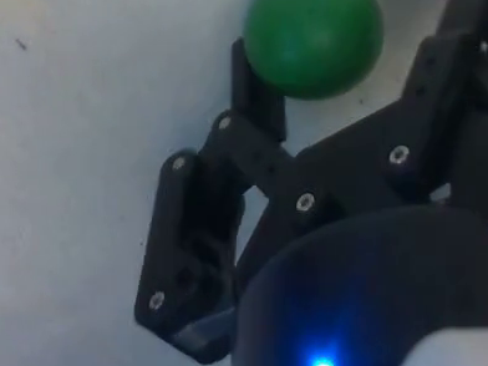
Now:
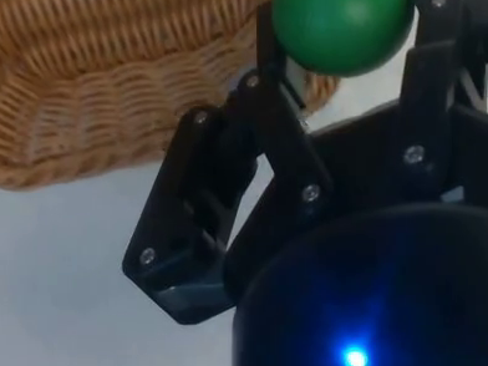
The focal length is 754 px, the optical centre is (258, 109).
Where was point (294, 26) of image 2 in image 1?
moved
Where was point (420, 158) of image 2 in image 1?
moved
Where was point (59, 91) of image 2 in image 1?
out of view
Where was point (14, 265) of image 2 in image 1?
out of view
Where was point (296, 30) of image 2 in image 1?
moved
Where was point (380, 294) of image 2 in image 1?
on the gripper
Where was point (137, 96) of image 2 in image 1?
out of view
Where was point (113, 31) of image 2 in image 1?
out of view
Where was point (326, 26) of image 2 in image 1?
moved
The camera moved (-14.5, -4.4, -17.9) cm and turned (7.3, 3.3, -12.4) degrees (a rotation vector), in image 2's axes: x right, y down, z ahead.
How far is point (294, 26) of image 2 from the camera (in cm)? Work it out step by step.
Match in image 1: it moved, so can't triangulate
Depth ≈ 20.0 cm
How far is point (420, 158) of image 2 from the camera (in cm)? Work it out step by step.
Match in image 1: it moved, so can't triangulate
Depth ≈ 13.6 cm
